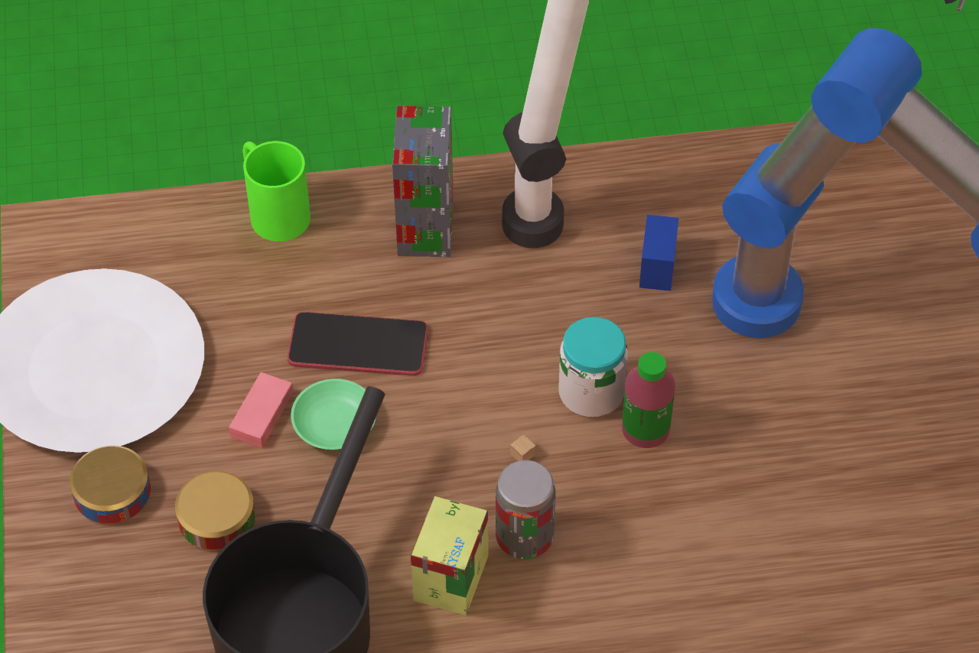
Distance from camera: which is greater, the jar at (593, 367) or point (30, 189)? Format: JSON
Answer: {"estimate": "point (30, 189)"}
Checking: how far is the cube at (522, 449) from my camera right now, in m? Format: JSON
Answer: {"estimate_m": 2.47}
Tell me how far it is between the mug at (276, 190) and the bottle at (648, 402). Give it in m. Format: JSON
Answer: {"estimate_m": 0.52}
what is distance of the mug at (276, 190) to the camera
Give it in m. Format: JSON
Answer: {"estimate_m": 2.59}
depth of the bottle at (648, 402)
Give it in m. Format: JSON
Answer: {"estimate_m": 2.42}
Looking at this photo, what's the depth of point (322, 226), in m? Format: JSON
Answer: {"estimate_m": 2.68}
